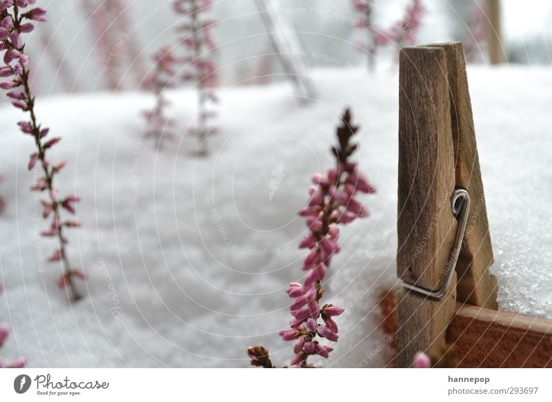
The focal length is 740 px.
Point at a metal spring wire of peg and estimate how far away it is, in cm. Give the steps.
Position in the image: (451, 264)
Edges: (430, 297), (468, 193)
Apparent size = √((468 - 430)² + (297 - 193)²) = 111 px
Real size ≈ 2.5 cm
Depth = focal length · real size / apparent size = 740 · 2.5 / 111 = 16.7 cm
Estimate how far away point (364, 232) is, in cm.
19.9
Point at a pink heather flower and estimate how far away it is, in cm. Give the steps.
Position in the image: (324, 249)
Edges: (301, 367), (349, 112)
Apparent size = √((349 - 301)² + (367 - 112)²) = 259 px
Real size ≈ 5.7 cm
Depth = focal length · real size / apparent size = 740 · 5.7 / 259 = 16.3 cm
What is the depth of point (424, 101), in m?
0.16
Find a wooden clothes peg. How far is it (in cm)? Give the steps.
Position in the image: (438, 199)
Edges: (435, 45), (438, 349)
Apparent size = √((438 - 435)² + (349 - 45)²) = 304 px
Real size ≈ 6.7 cm
Depth = focal length · real size / apparent size = 740 · 6.7 / 304 = 16.3 cm
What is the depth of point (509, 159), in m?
0.20
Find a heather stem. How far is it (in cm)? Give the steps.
Position in the image: (46, 170)
Edges: (15, 5), (73, 299)
Apparent size = √((73 - 15)² + (299 - 5)²) = 300 px
Real size ≈ 7.8 cm
Depth = focal length · real size / apparent size = 740 · 7.8 / 300 = 19.2 cm
